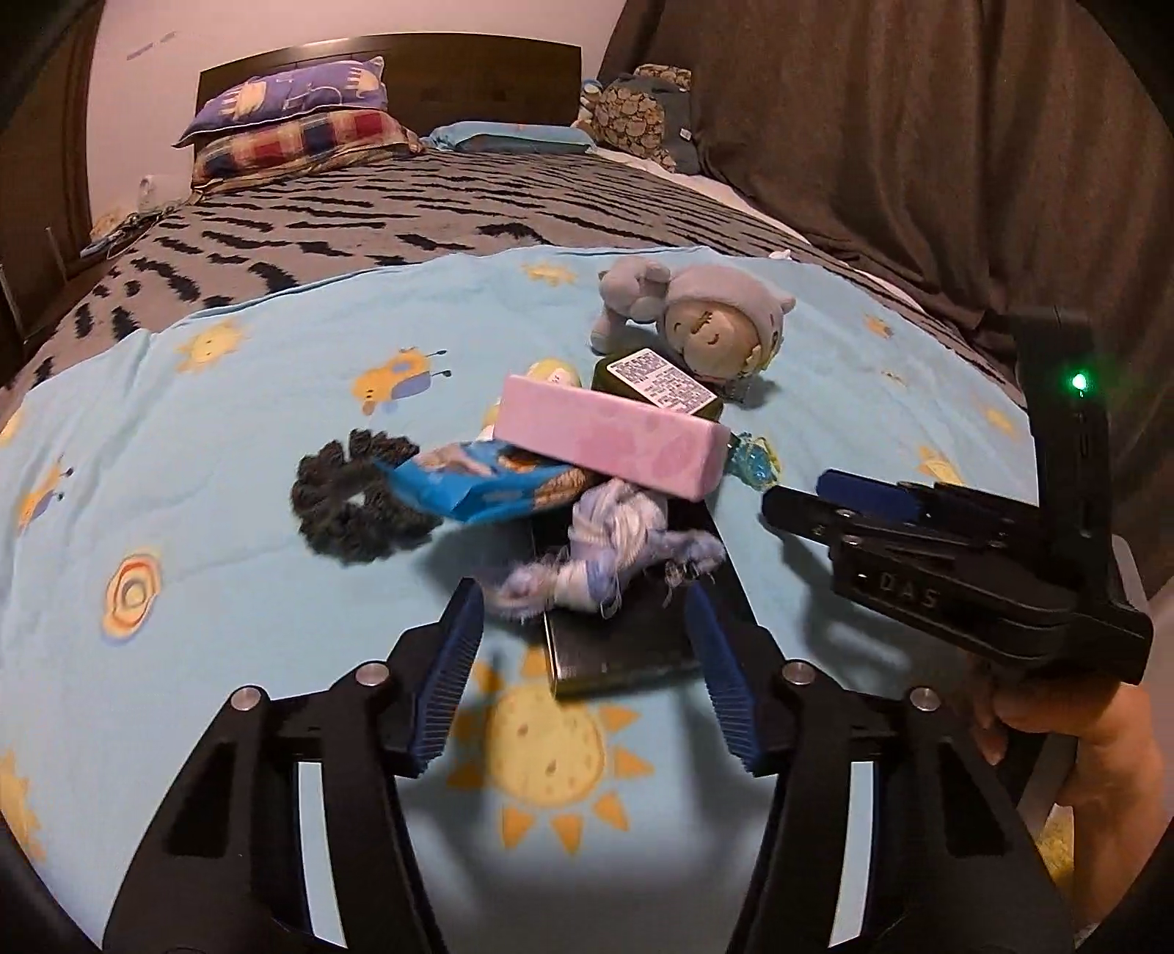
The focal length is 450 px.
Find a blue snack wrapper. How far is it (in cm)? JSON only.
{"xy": [478, 481], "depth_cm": 12.5}
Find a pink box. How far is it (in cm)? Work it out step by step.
Pixel: (654, 448)
Edges: (601, 474), (622, 398)
Span in pixels = sqrt((622 - 601)^2 + (474 - 398)^2) = 79 px
Real span: about 2.5 cm
Distance = focal length * real span / span in pixels = 450 * 2.5 / 79 = 14.2 cm
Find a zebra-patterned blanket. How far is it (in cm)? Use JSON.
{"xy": [360, 203], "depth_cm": 58.9}
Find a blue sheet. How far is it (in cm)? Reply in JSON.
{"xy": [613, 853], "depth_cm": 9.9}
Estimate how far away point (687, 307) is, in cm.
24.4
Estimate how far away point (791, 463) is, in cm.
23.1
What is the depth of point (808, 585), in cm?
17.6
